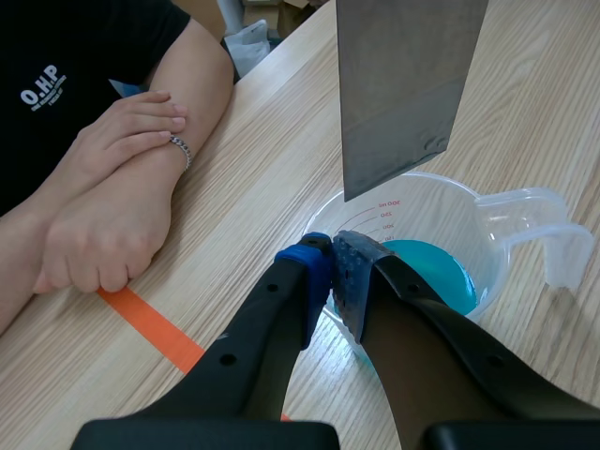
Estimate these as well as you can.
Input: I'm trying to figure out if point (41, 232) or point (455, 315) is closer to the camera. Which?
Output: The nearer to the camera, of point (41, 232) and point (455, 315), is point (455, 315).
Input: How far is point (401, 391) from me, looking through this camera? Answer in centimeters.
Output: Point (401, 391) sits 9.0 centimetres from the camera.
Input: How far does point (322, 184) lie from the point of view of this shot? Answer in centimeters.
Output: Point (322, 184) is at a depth of 32.7 centimetres.
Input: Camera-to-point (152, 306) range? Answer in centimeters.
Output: In camera coordinates, point (152, 306) has a depth of 29.5 centimetres.
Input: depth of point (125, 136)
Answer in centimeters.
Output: By my estimate, point (125, 136) is 32.6 centimetres from the camera.
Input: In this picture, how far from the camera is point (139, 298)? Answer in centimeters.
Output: Point (139, 298) appears at a camera distance of 30.4 centimetres.
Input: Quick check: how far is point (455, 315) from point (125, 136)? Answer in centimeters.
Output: The Euclidean distance from point (455, 315) to point (125, 136) measures 32.9 centimetres.
